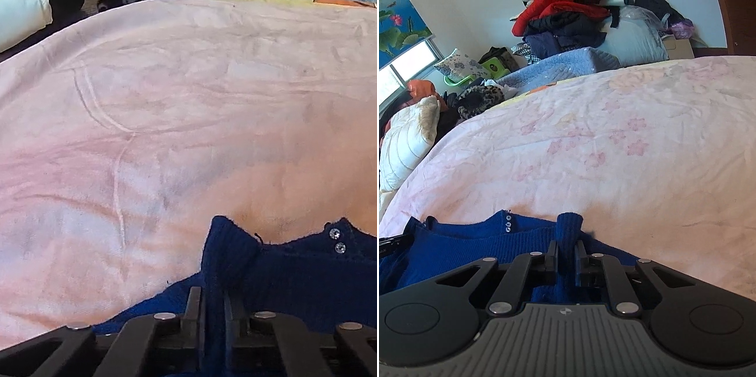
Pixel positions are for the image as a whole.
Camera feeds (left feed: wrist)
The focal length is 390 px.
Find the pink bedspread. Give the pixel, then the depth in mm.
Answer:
(218, 115), 248 mm

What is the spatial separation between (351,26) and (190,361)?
369 millimetres

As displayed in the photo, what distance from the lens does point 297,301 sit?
0.15 m

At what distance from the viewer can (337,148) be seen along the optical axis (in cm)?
22.1

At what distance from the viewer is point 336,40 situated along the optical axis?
0.33 m

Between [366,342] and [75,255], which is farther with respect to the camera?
[75,255]

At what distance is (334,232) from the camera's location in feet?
0.57

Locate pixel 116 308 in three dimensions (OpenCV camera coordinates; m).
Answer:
(-0.031, 0.051, 0.162)

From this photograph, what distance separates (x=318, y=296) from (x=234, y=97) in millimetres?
154

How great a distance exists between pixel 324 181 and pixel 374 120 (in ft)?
0.24

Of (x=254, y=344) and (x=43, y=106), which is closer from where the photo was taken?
(x=254, y=344)

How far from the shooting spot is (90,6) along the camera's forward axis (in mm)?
457

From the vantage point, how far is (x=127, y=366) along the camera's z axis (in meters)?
0.07

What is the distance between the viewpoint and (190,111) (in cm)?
25.2

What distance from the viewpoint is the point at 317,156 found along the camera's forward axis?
217mm

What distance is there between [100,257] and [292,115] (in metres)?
0.15

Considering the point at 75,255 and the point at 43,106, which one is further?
the point at 43,106

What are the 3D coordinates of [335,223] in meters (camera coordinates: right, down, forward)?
(0.069, 0.016, 0.177)
